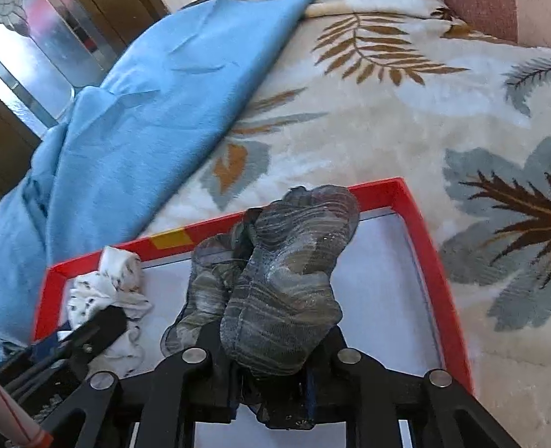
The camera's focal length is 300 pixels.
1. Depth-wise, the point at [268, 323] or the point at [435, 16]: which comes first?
The point at [268, 323], I think.
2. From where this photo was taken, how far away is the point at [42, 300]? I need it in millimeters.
Looks like 181mm.
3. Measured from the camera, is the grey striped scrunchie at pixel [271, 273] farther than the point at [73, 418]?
yep
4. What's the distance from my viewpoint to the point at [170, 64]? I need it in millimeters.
Around 357mm.
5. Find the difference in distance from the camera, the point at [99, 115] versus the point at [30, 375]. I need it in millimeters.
The point at [99, 115] is 237mm farther back.
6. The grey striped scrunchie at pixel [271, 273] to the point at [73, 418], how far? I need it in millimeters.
Best guess: 71mm.
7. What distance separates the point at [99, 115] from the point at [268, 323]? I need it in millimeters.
~370mm
